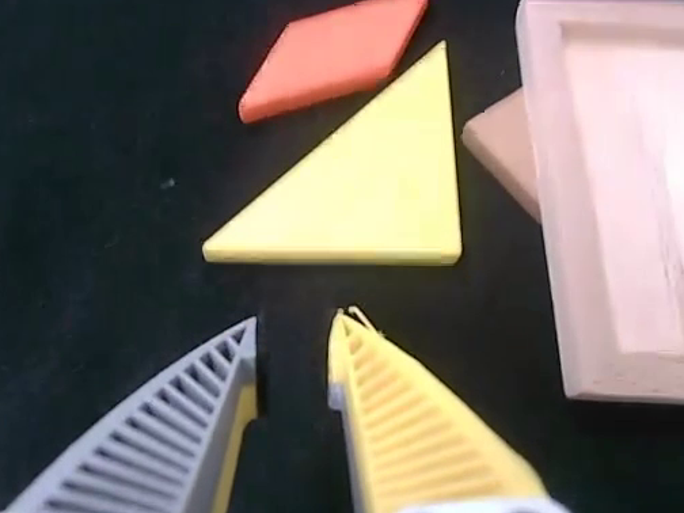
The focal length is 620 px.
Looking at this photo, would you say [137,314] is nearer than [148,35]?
Yes

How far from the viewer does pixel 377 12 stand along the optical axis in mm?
188

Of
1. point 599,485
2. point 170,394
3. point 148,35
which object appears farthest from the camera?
point 148,35

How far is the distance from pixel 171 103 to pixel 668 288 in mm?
144

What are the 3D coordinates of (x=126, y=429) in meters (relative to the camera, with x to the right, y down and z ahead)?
(-0.033, 0.026, 0.093)

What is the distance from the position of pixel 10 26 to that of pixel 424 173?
5.36 inches

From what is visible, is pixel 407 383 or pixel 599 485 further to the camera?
pixel 599 485

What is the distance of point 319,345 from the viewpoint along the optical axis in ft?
0.513

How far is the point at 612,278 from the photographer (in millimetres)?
167

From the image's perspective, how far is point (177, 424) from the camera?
0.096 meters

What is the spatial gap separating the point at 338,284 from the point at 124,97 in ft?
0.279

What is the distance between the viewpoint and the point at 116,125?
174 millimetres

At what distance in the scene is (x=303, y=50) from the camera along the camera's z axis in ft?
0.598

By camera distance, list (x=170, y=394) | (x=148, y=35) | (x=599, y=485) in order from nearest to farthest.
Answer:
1. (x=170, y=394)
2. (x=599, y=485)
3. (x=148, y=35)

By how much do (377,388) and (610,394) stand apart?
70 mm

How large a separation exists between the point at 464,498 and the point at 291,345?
0.079 metres

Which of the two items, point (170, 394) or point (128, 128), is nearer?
point (170, 394)

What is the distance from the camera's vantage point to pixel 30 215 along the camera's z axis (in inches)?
6.43

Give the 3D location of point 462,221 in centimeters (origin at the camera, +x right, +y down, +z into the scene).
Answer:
(3.3, -0.9, 17.1)

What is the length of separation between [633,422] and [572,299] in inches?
1.26

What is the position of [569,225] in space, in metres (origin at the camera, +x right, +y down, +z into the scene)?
(0.058, -0.008, 0.164)

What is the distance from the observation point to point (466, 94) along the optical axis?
18.4 cm

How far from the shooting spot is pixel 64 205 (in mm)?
165
